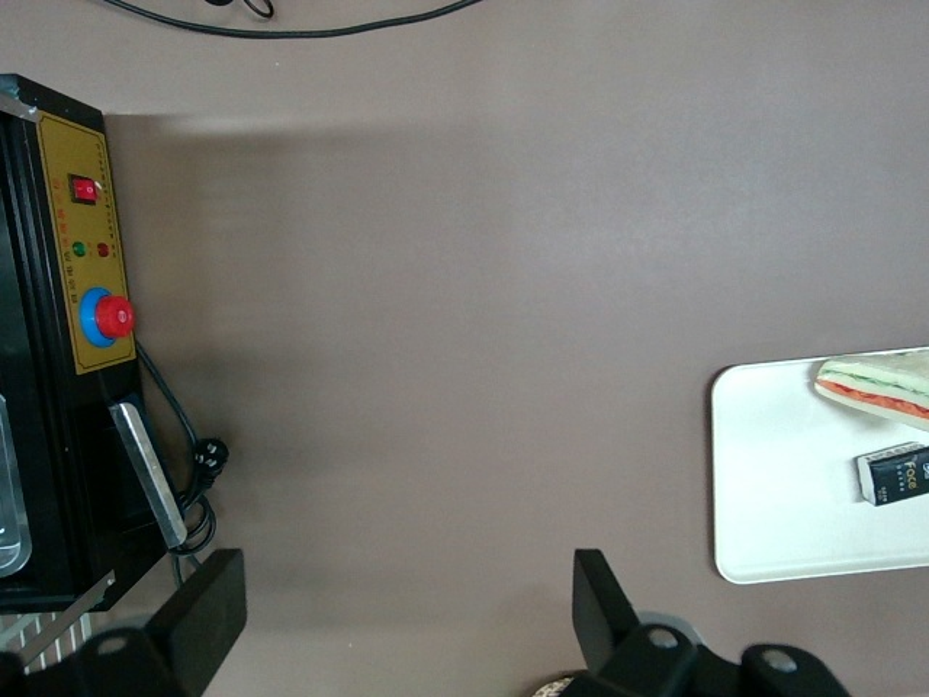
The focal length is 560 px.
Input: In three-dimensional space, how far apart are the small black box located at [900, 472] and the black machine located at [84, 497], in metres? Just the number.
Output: 0.801
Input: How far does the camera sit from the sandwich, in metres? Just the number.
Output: 0.540
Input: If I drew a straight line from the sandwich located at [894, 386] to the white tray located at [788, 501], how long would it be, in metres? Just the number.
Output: 0.172
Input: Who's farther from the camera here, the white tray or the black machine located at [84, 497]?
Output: white tray
